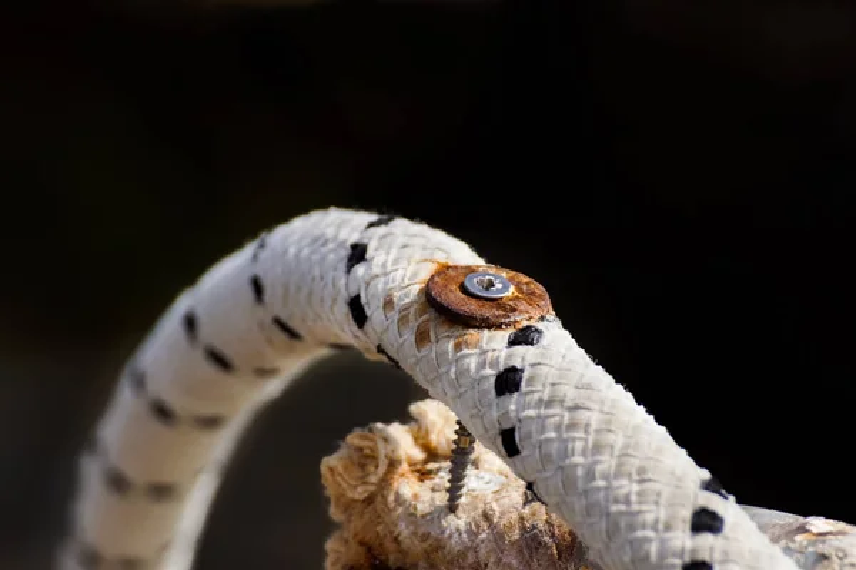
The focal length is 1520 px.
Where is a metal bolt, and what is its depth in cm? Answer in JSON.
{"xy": [460, 465], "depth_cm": 30.2}
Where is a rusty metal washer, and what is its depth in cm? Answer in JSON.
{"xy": [487, 309], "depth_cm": 28.4}
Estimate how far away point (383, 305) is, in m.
0.303
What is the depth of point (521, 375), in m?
0.274
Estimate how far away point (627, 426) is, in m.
0.258
